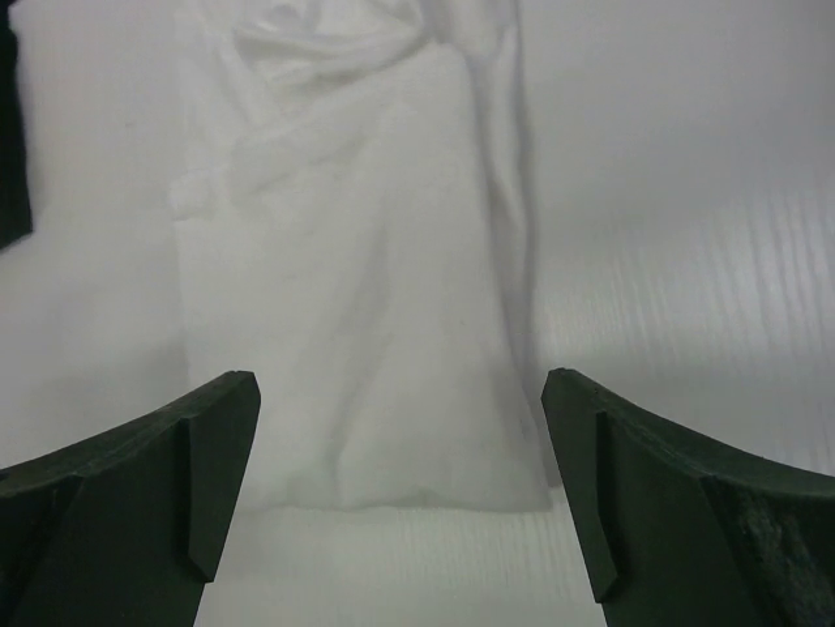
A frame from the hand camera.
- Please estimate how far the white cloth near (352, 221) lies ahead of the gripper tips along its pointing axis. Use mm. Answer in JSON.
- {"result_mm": 163}
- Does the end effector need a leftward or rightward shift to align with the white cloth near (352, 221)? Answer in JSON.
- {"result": "left"}
